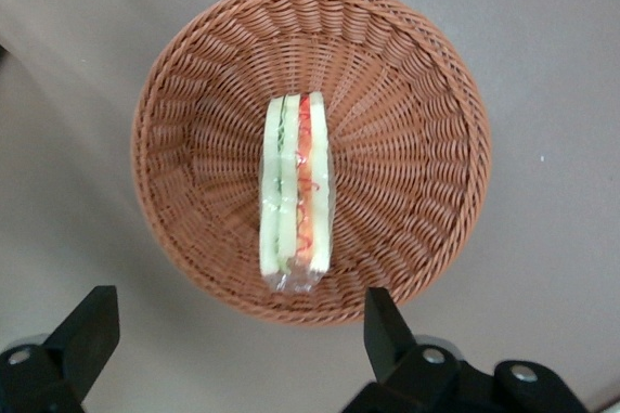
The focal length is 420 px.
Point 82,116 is zero inches above the table.
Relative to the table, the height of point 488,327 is zero inches.
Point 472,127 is two inches above the table.
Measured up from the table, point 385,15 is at two inches.
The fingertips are ten inches off the table.
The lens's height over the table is fifteen inches.
